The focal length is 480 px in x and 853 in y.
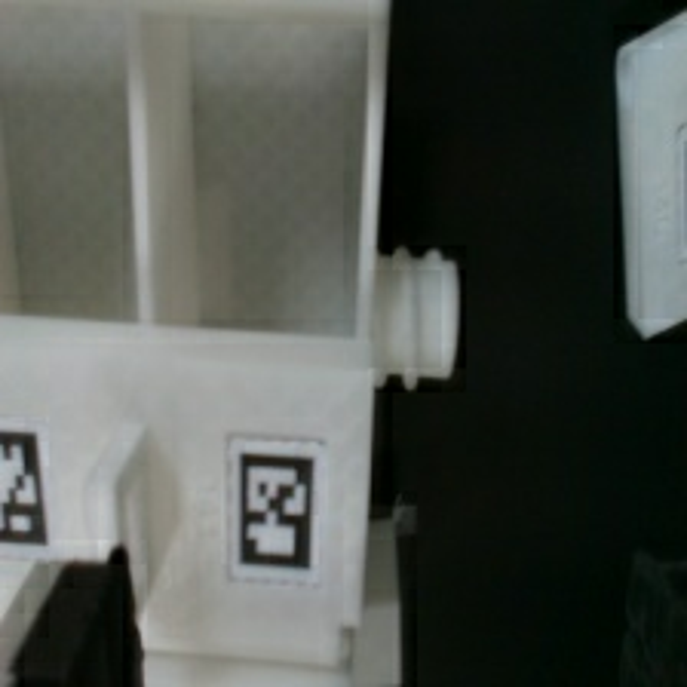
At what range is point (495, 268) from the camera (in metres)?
0.175

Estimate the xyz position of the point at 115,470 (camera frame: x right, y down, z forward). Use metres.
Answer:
(-0.054, 0.017, 0.113)

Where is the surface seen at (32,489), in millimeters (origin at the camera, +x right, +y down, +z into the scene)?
(-86, 23, 132)

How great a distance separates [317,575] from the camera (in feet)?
0.440

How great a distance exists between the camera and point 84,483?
131 millimetres

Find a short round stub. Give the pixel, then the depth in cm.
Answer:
[421, 314], 13.6 cm

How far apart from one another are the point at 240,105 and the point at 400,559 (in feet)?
0.384

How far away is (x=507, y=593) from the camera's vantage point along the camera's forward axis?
0.670ft

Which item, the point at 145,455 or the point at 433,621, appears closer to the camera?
the point at 145,455

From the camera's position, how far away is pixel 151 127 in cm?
12.7

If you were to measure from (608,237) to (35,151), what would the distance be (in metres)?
0.201

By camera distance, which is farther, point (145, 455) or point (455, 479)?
point (455, 479)

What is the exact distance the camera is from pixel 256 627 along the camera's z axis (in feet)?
0.455

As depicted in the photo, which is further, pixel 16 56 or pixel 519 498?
pixel 519 498

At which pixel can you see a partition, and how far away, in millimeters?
(145, 154), 126 millimeters

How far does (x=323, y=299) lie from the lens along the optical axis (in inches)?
7.00

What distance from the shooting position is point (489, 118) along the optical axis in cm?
16.4

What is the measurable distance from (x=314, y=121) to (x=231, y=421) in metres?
0.069

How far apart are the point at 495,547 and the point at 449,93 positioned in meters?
0.105
